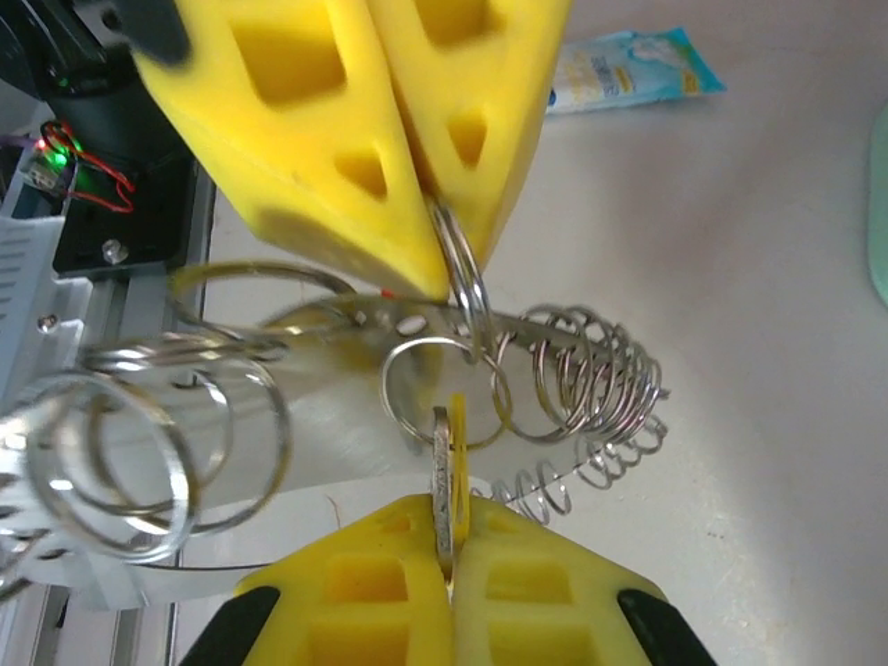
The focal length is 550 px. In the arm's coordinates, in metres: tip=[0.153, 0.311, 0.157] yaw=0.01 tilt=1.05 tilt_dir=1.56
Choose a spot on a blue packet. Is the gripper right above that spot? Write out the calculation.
Blue packet: pixel (620, 68)
Where the gripper would land: (433, 620)
Offset right in the picture ≈ 0.131 m
Offset up in the picture ≈ 0.355 m
Picture right, in the arm's axes = (cos(yaw), sin(yaw)) = (cos(0.01), sin(0.01)) = (1.000, 0.010)
Picture up, in the arm's axes = (-sin(yaw), cos(yaw)) = (-0.010, 1.000)
Move = offset right × picture right + offset up × picture up = 0.131 × (1.000, 0.010) + 0.355 × (-0.010, 1.000) = (0.127, 0.356) m
Goal = tip + move = (0.153, 0.311) + (0.127, 0.356) = (0.280, 0.667) m
Distance to move = √(0.127² + 0.356²) = 0.378 m
Lined up (within 0.02 m)? 0.378 ≥ 0.02, so no
